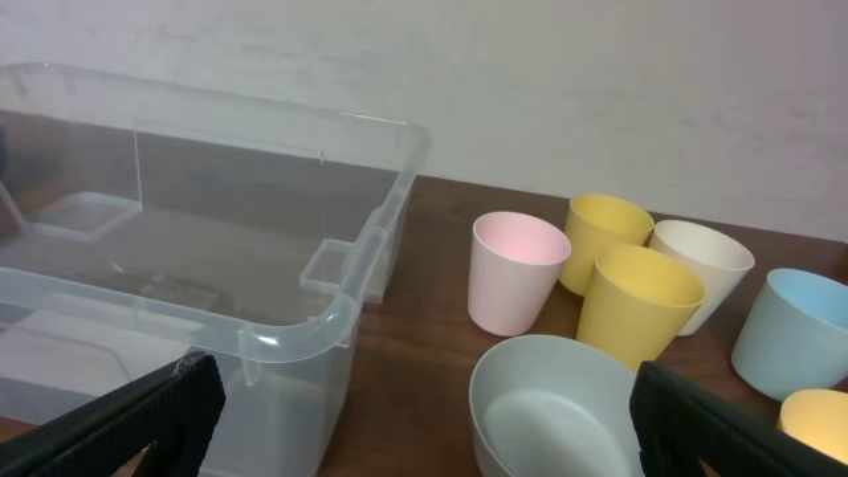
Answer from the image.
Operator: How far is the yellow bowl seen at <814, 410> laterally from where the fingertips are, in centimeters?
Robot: 25.2 centimeters to the right.
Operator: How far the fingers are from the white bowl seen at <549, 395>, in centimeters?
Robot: 24.1 centimeters.
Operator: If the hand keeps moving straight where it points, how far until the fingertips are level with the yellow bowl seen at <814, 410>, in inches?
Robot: 5.2 inches.
